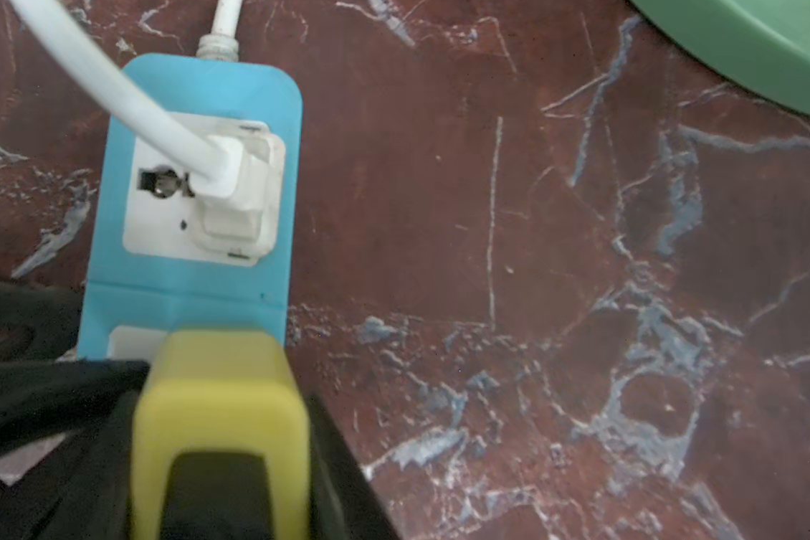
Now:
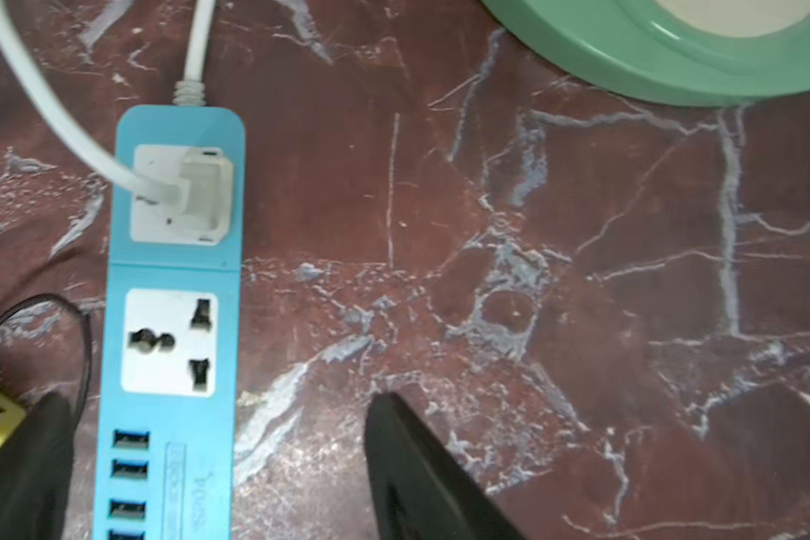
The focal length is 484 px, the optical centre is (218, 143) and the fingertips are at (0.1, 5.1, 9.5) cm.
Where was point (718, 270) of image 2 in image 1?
out of view
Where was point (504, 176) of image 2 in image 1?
[645, 211]
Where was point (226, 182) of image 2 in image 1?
[275, 171]
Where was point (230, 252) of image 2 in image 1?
[272, 280]
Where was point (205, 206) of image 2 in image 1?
[252, 193]
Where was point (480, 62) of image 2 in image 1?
[609, 58]
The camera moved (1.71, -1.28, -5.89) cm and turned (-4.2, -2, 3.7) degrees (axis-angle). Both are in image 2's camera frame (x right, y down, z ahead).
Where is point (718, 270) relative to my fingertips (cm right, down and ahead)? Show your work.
Same point in image 1: out of view, so can't triangulate
Depth ~ 19.5 cm
Right of the camera ~ 20.3 cm
Down from the camera ~ 4.8 cm
From the fingertips = (right, down, depth) - fingertips = (20.3, 4.8, 19.5) - (0.1, 5.1, 9.5) = (20.2, -0.3, 10.0) cm
Between the fingers? no
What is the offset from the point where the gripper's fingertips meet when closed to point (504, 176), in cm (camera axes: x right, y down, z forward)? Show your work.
Same point in image 1: (645, 211)
Lens distortion: small
Without the rotation = (645, 211) rotated by (4.2, 2, -3.7) degrees = (676, 148)
Parallax in x = 676 - 504 = 172 px
Pixels from centre = 676 - 218 = 458 px
Depth = (focal length * move right - pixels from centre * move ahead) / parallax = (484 * 1.71 - 458 * (-5.89)) / 172 = (827.64 - (-2697.62)) / 172 = 3525.26 / 172 = 20.5 cm
Right of the camera = (x - centre x) * depth / focal length = (504 - 218) * 20.5 / 484 = 12.1 cm
Down from the camera = (y - centre y) * depth / focal length = (176 - 143) * 20.5 / 484 = 1.4 cm
From the fingertips = (right, down, depth) - fingertips = (12.1, 1.4, 20.5) - (0.1, 5.1, 9.5) = (12.0, -3.7, 11.0) cm
Between the fingers? no
